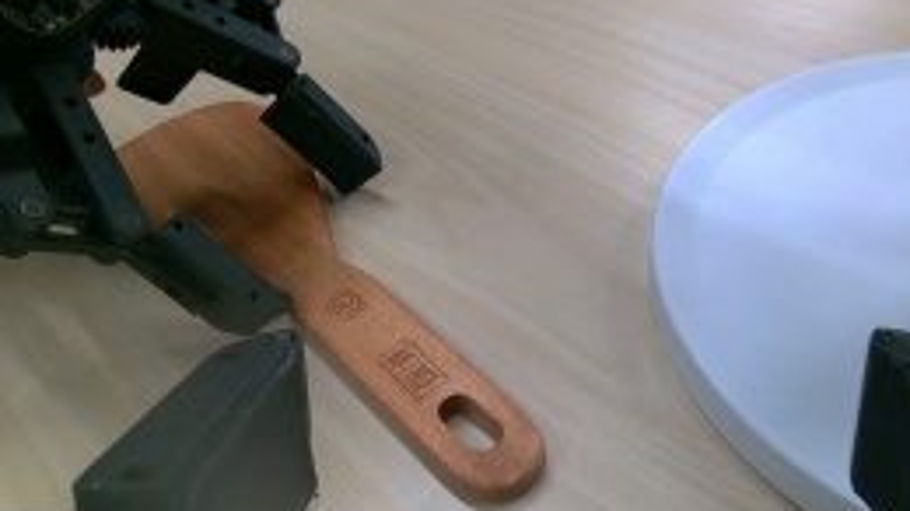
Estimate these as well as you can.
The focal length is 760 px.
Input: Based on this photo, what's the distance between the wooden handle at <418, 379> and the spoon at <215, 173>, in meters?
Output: 0.128
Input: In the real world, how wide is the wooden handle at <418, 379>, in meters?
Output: 0.024
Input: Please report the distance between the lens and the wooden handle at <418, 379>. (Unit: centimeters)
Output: 19.8
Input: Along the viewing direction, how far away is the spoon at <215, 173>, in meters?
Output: 0.270
